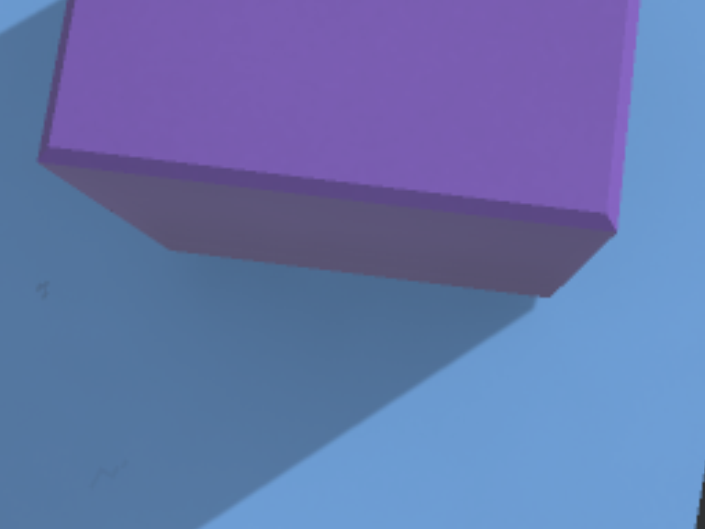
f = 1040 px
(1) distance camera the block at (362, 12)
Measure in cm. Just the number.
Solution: 7.2
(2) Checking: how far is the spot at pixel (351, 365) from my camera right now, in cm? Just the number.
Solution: 10.8
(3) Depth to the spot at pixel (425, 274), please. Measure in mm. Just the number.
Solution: 102
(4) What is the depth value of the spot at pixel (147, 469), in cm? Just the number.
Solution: 10.8
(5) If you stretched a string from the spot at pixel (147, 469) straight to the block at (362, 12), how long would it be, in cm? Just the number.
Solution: 5.7
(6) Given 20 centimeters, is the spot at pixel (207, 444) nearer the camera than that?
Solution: yep
